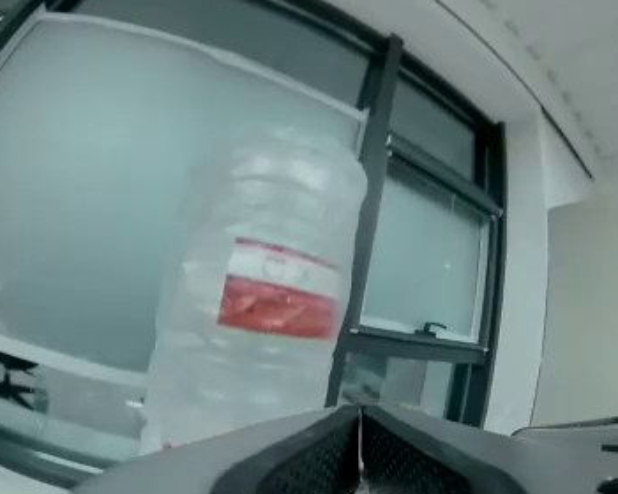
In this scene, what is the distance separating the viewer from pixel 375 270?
1.041m

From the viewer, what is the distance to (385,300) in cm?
103.6

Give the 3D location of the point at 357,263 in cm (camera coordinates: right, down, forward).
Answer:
(17.2, 5.9, 93.8)

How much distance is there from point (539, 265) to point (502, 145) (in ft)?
2.824

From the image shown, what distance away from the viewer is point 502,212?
126.9 centimetres

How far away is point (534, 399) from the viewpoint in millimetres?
822

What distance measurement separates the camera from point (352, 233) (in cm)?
37.8

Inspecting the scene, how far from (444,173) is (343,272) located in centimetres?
103.3

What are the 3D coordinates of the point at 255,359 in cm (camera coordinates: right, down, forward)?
(-6.1, 11.9, 27.3)

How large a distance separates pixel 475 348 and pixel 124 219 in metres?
1.541

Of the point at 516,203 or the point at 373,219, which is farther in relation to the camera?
the point at 516,203

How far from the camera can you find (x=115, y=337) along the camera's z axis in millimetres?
723

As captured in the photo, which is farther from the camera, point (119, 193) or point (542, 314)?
point (542, 314)

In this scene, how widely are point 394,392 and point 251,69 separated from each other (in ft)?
5.008

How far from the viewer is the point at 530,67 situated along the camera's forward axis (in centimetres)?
114.9

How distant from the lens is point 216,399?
260mm

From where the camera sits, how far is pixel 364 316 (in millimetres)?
993

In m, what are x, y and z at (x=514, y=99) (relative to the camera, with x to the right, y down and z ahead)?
(1.192, -0.948, 1.238)

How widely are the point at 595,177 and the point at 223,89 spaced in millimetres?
2820

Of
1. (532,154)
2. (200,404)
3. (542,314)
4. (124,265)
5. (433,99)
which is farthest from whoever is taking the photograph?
(433,99)

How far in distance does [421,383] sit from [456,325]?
1.154ft

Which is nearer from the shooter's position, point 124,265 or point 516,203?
point 124,265

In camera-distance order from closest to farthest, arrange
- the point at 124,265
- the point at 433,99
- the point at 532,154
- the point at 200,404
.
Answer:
the point at 200,404 → the point at 124,265 → the point at 532,154 → the point at 433,99
